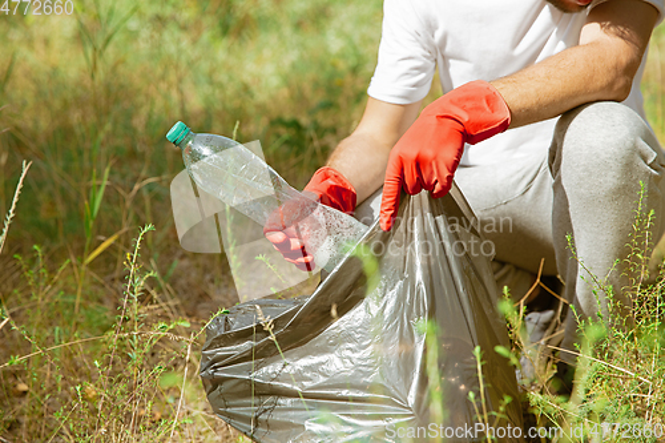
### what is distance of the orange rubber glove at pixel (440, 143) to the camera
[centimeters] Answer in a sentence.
The camera depth at the orange rubber glove at pixel (440, 143) is 92 cm.

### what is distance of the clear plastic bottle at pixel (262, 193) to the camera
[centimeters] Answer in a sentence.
The camera depth at the clear plastic bottle at pixel (262, 193) is 114 cm.

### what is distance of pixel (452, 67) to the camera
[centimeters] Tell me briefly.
The camera depth at pixel (452, 67) is 120 cm.

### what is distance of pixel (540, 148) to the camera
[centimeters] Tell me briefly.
The camera depth at pixel (540, 148) is 119 cm.

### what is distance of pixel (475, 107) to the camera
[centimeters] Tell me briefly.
The camera depth at pixel (475, 107) is 95 cm.

